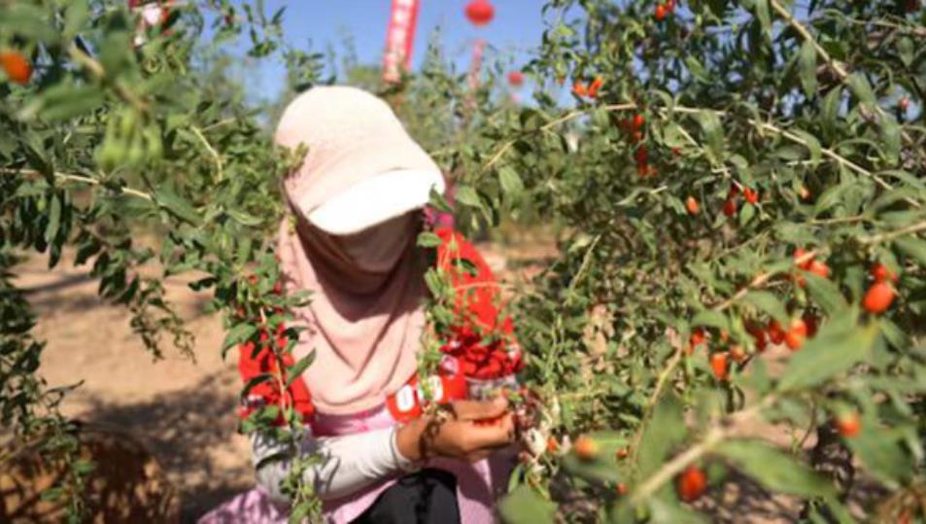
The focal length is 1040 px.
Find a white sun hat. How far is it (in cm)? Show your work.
Position in the image: (353, 161)
Endpoints: (287, 107), (417, 208)
Apparent span = sqrt((417 - 287)^2 + (208 - 107)^2) = 165 px
Real span ≈ 23.4 cm
Depth = focal length * real span / apparent span = 1040 * 23.4 / 165 = 147.5 cm
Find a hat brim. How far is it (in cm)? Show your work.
Position in the image: (376, 200)
Endpoints: (313, 224), (442, 177)
Apparent span = sqrt((442 - 313)^2 + (224 - 177)^2) = 137 px
Real span ≈ 18.8 cm
Depth = focal length * real span / apparent span = 1040 * 18.8 / 137 = 142.7 cm
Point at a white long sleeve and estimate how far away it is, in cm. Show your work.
Position in the image: (334, 464)
Endpoints: (255, 466), (408, 460)
Apparent span = sqrt((408 - 255)^2 + (466 - 460)^2) = 153 px
Real span ≈ 22.1 cm
Depth = focal length * real span / apparent span = 1040 * 22.1 / 153 = 150.2 cm
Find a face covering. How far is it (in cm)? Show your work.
Position in the image: (354, 264)
Endpoints: (336, 87), (362, 410)
Apparent span = sqrt((362 - 336)^2 + (410 - 87)^2) = 324 px
Real span ≈ 49.3 cm
Depth = focal length * real span / apparent span = 1040 * 49.3 / 324 = 158.2 cm
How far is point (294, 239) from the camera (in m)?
1.59
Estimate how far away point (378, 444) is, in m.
1.48
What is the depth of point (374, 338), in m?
1.60
